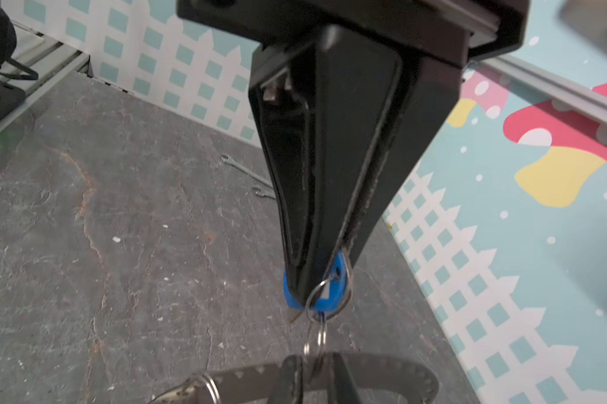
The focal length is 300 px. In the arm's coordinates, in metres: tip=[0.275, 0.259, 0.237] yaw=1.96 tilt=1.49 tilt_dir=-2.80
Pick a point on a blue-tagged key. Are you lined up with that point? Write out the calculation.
Blue-tagged key: at (334, 274)
Going straight down, the gripper lands at: (311, 376)
Gap right in the picture ≈ -0.007 m, after correcting for the viewing angle (in raw pixels, the point is right of the landing spot)
Gap up in the picture ≈ 0.018 m
Picture right, in the arm's axes = (cos(yaw), sin(yaw)) = (cos(1.96), sin(1.96)) = (-0.379, 0.925)
Picture up, in the arm's axes = (-sin(yaw), cos(yaw)) = (-0.925, -0.379)
Move = gap right × picture right + gap up × picture up = -0.007 × (-0.379, 0.925) + 0.018 × (-0.925, -0.379) = (-0.014, -0.013) m
Target = tip + move = (0.275, 0.259) + (-0.014, -0.013) = (0.261, 0.246) m
Distance to move = √((-0.014)² + (-0.013)²) = 0.019 m
Lined up (within 0.02 m)? 0.019 < 0.02, so yes
